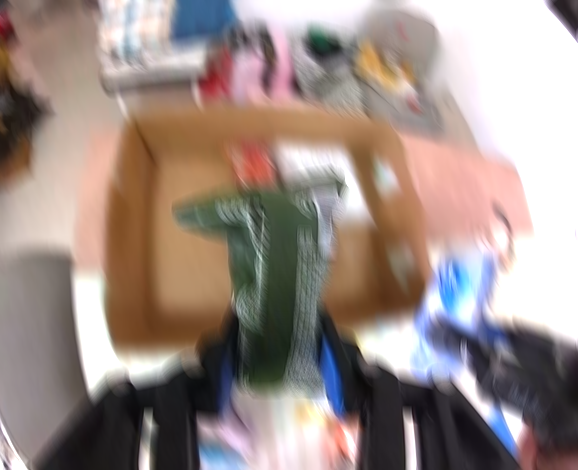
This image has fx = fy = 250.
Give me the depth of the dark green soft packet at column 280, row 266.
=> 9.1cm.
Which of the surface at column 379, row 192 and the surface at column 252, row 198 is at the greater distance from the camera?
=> The surface at column 379, row 192.
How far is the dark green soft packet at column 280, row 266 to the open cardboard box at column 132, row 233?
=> 22.1cm.
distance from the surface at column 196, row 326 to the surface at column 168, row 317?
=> 3.7cm.
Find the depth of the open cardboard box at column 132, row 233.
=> 23.6cm.
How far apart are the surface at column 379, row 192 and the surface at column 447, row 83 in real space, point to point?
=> 102.7cm.
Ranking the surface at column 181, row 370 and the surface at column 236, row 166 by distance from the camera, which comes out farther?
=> The surface at column 236, row 166.
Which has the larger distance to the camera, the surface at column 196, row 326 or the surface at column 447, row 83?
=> The surface at column 447, row 83.
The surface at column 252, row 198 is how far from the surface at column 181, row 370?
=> 6.9cm.
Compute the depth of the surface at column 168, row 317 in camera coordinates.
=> 27.0cm.
